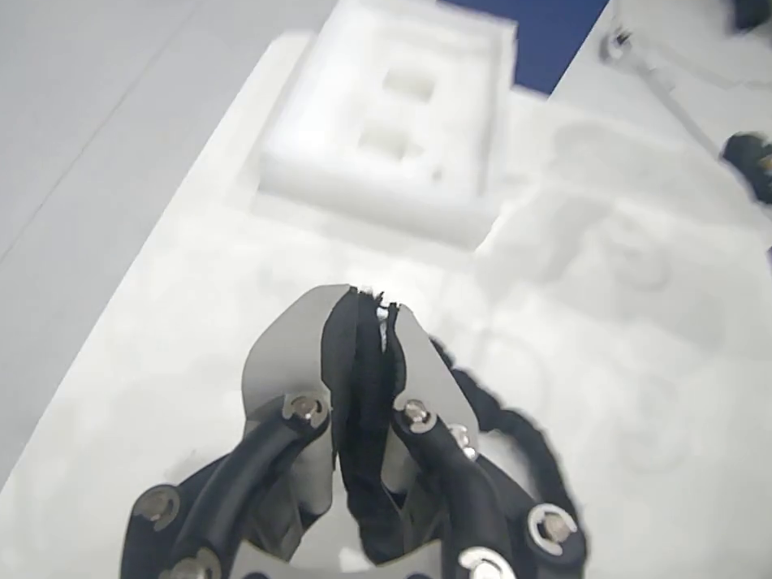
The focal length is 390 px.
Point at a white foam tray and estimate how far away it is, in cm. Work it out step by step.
Location: (373, 204)
Opposite edges: (297, 83), (501, 140)
Apparent span = sqrt((501 - 297)^2 + (140 - 83)^2) = 212 px
Physical span ≈ 19.3 cm
Distance from the camera = focal length * physical span / apparent span = 390 * 19.3 / 212 = 35.5 cm
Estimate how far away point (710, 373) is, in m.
0.315
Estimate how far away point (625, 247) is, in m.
0.366
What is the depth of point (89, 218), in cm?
109.8
